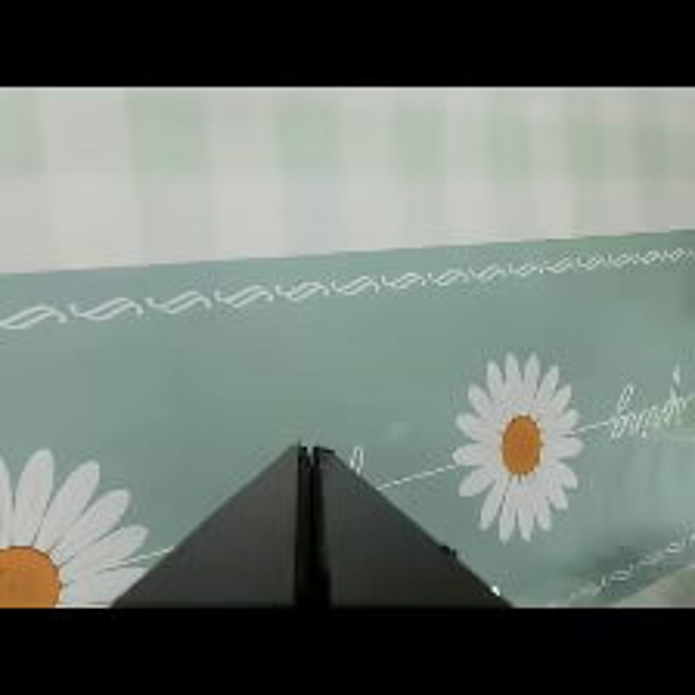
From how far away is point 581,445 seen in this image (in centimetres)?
49.7

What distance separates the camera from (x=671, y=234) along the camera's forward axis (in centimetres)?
55.6

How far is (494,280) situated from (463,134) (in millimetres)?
90

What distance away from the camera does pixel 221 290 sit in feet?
1.180

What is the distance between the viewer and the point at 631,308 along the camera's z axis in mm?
528

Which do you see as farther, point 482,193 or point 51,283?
point 482,193

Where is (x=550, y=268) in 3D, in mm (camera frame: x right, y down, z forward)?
(148, -59, 485)

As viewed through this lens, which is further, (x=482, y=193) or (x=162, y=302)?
(x=482, y=193)

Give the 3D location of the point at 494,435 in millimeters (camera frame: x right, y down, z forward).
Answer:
(104, 47, 454)

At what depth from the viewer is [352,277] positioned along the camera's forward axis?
1.317 feet

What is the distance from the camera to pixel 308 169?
38.8 centimetres

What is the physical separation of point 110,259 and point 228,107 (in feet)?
0.322

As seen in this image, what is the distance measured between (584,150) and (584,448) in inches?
7.95

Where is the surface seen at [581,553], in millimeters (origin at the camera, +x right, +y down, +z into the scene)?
(171, 129, 495)

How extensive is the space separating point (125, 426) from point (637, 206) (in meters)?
0.399

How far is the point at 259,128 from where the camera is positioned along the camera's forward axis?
0.373 m

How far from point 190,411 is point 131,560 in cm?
7.1

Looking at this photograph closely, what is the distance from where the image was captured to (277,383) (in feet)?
1.229

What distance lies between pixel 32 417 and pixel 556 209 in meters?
0.350

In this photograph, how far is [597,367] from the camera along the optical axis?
0.507 meters
